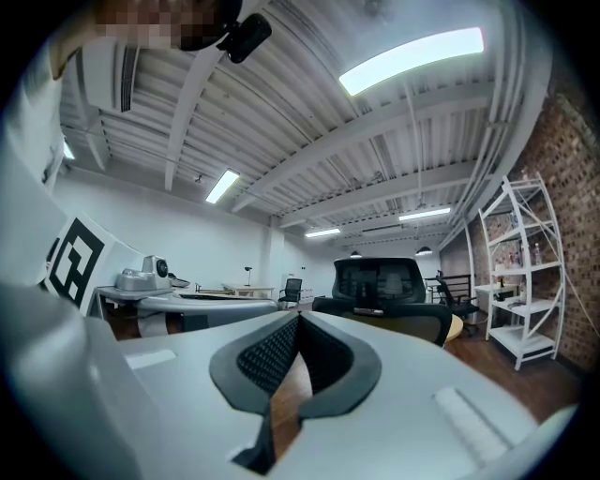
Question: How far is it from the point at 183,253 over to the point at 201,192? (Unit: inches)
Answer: 59.0 inches.

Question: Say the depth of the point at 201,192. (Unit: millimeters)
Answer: 2931 millimeters.

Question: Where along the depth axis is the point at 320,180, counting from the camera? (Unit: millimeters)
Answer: 2796 millimeters.

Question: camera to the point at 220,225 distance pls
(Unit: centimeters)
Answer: 329.1 centimeters.

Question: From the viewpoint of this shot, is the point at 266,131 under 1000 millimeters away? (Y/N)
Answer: N.

